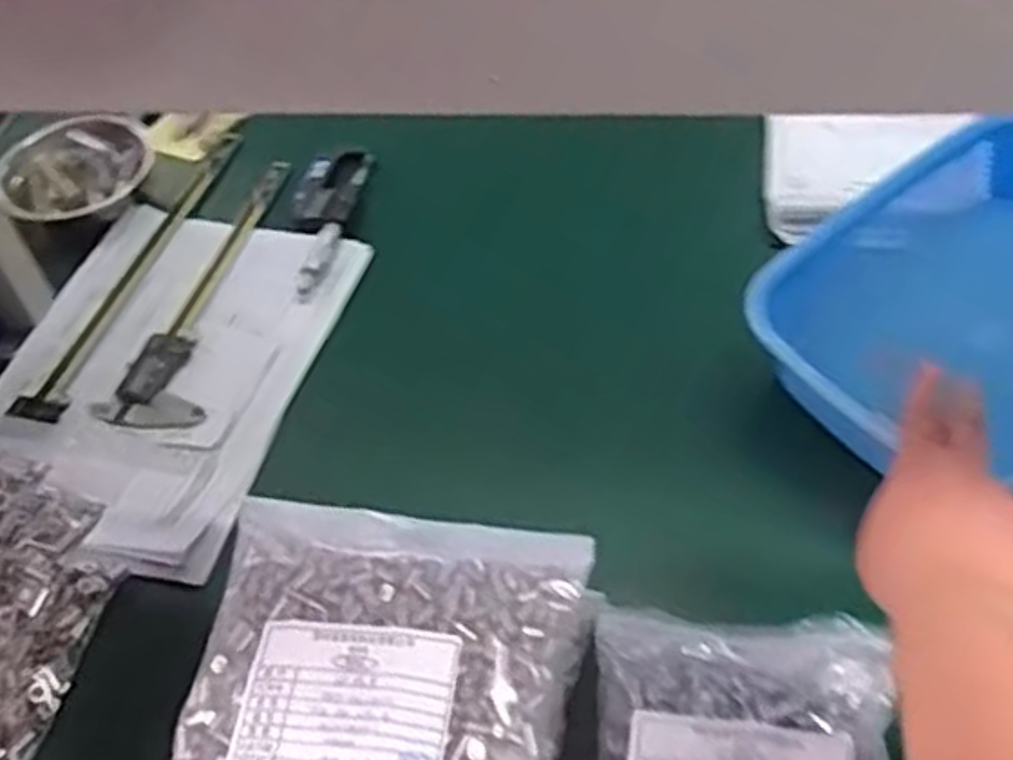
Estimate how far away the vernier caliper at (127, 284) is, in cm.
79.4
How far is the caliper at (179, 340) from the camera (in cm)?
76.9
